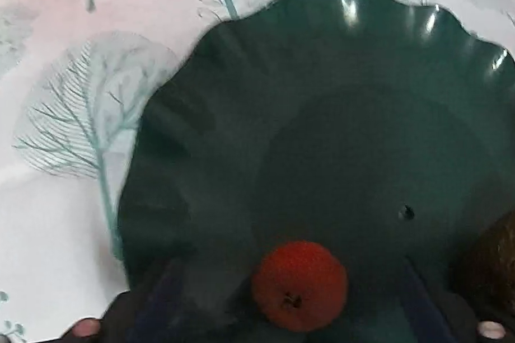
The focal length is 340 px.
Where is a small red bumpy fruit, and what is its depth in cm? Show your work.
Pixel: (298, 284)
Edges: (268, 319), (332, 255)
Span in the image = √((332 − 268)² + (319 − 255)²) = 91 px
Physical span ≈ 3.1 cm
Depth = focal length × physical span ÷ span in the image = 340 × 3.1 ÷ 91 = 11.6 cm
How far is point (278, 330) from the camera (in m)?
0.125
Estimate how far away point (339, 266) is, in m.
0.117
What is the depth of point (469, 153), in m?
0.165
